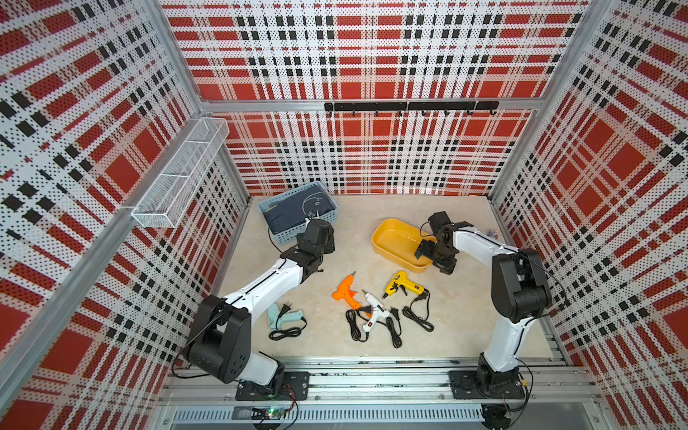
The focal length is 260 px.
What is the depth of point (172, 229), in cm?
79.7
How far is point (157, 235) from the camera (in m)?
0.739
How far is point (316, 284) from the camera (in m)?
0.966
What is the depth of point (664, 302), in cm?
57.7
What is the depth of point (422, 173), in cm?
121.2
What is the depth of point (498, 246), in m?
0.585
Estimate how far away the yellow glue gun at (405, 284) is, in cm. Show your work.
True size ~ 9.2 cm
Edges: (404, 271), (406, 296)
Size in pixels = sqrt((406 - 404)**2 + (296 - 271)**2) = 25 px
Distance = focal length * true size / size in pixels = 260 * 9.2 / 25 = 95.7 cm
